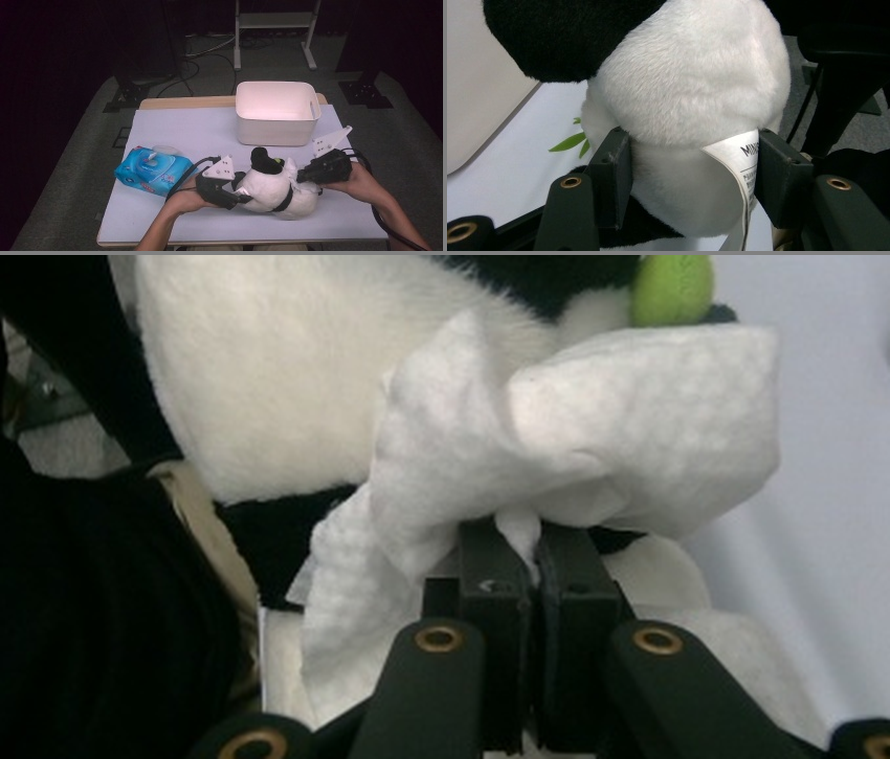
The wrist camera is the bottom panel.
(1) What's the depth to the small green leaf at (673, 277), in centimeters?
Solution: 9.1 cm.
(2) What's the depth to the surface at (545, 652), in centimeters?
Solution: 8.1 cm.
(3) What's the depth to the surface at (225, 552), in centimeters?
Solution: 39.8 cm.
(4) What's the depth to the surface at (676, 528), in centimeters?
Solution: 10.4 cm.
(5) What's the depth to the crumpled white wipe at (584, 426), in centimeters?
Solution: 8.5 cm.
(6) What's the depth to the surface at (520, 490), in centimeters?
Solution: 9.1 cm.
